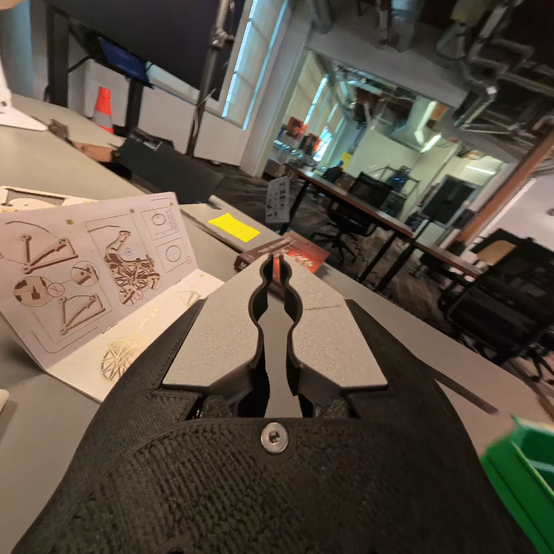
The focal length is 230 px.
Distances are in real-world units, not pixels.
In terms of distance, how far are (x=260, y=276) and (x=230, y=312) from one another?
2.7 cm

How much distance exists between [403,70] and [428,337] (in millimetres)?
5134

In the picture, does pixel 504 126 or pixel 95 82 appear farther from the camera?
pixel 504 126

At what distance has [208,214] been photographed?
0.440 metres

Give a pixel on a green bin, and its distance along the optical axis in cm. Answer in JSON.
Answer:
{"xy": [524, 467], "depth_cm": 10.2}

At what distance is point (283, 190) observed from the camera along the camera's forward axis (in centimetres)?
228.5

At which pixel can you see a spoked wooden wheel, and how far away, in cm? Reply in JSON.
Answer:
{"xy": [120, 356], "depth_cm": 15.9}

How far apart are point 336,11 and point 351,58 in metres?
0.788

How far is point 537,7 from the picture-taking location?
2.555m

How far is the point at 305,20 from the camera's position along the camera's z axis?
4019 mm

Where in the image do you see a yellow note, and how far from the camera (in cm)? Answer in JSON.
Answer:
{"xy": [233, 227], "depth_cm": 44.3}

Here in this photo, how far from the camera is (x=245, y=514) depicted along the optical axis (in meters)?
0.040

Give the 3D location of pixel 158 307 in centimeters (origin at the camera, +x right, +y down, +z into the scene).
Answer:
(-10.5, 2.7, 20.7)

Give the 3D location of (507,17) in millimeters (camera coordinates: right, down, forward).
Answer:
(2533, -2847, 2549)

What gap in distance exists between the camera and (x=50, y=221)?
145 mm

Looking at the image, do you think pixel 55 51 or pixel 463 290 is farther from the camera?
pixel 463 290

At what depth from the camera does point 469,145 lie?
4.635 meters

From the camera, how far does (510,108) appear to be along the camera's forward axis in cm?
384.6

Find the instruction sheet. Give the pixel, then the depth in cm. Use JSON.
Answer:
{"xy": [90, 269], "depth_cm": 16.3}

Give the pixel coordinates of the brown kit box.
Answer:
(299, 254)

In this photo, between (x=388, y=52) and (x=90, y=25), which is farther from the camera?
(x=388, y=52)

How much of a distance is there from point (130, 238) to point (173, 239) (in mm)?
52
